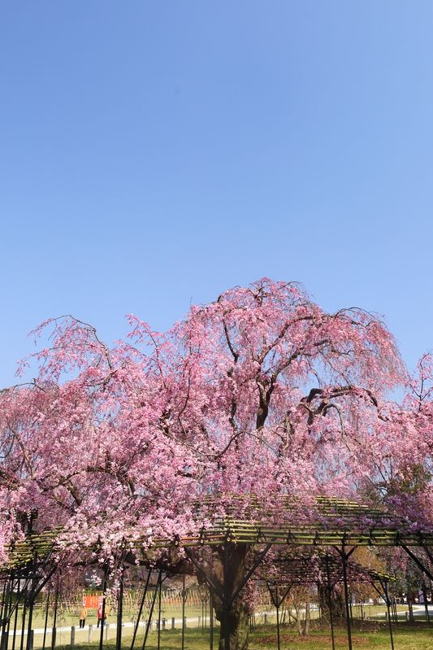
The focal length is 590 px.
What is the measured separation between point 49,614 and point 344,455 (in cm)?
3230

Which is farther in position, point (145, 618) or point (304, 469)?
point (145, 618)

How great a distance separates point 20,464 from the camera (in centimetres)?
1760

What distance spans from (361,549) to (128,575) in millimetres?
16301

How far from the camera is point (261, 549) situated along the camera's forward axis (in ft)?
70.9

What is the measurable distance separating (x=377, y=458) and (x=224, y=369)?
5.35m

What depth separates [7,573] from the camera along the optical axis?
16.9 meters

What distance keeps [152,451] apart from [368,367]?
8002mm

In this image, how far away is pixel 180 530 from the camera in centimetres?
1299

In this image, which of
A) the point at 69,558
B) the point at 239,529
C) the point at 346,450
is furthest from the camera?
the point at 346,450

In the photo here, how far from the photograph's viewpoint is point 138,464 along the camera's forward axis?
1540cm

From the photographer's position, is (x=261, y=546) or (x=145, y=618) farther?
(x=145, y=618)

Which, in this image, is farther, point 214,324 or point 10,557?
point 214,324

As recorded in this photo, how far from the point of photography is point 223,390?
1825 centimetres

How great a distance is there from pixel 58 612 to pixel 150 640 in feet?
18.6

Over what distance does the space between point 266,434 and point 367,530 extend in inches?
170

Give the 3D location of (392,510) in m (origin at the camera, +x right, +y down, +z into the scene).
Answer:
(5.11, 5.37, 17.07)

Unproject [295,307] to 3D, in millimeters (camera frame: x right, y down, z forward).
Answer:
(2633, -556, 19786)

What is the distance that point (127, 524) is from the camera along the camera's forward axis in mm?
14242

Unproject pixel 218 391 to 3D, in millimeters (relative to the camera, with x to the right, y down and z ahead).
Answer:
(78, 2055, 18185)

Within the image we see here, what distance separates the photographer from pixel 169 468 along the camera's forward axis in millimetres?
14983

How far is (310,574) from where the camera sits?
27320 millimetres

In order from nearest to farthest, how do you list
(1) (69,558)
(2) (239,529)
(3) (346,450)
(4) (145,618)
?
(2) (239,529) → (1) (69,558) → (3) (346,450) → (4) (145,618)
